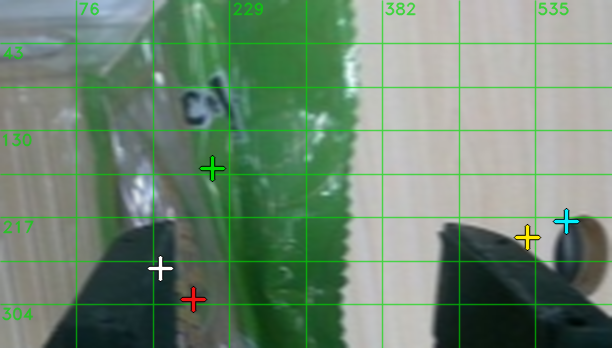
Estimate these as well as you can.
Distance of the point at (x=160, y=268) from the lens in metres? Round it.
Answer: About 0.09m
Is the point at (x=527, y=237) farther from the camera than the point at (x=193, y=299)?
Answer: Yep
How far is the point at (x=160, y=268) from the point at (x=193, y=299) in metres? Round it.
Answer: About 0.03m
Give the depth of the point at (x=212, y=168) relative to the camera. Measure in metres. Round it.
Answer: About 0.11m
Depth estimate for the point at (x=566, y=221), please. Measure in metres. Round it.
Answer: About 0.36m
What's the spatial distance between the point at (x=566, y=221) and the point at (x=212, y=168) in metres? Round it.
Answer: About 0.30m
